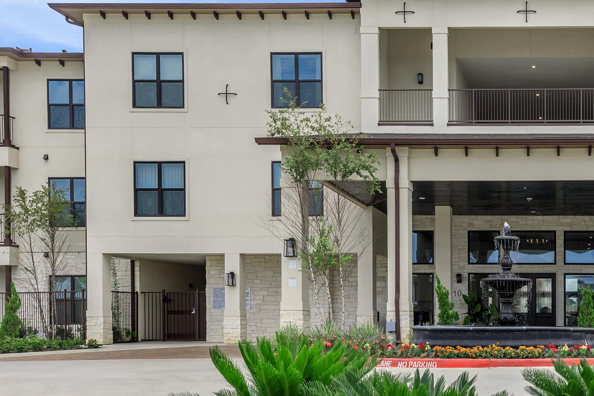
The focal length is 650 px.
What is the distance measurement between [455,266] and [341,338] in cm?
999

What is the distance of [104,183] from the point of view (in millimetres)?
21850

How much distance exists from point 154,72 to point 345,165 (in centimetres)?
866

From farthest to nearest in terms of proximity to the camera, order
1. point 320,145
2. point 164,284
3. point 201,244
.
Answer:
point 164,284, point 201,244, point 320,145

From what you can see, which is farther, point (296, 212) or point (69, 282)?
point (69, 282)

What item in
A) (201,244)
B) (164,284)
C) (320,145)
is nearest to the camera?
(320,145)

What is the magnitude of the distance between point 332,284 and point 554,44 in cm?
1079

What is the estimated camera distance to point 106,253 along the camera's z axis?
21748 millimetres

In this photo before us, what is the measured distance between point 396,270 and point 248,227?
6.01 meters

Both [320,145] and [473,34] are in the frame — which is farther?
[473,34]

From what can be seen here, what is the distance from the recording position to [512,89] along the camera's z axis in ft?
63.5

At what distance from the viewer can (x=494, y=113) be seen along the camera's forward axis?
23.3 meters

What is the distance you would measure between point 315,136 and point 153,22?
26.4 feet

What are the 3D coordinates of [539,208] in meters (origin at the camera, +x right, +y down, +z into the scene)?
(8.28, 0.34, 21.65)

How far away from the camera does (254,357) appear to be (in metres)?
5.39

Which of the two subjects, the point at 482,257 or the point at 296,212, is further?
the point at 482,257

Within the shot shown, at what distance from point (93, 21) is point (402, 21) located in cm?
1007

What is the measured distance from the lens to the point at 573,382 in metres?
4.75

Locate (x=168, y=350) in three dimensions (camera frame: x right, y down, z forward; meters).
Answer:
(-3.97, 4.73, 20.03)

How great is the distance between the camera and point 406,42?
73.1 ft

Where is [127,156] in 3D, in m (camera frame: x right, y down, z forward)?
(-5.54, -1.33, 21.87)

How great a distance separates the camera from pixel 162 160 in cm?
2177

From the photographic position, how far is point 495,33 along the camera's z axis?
2126cm
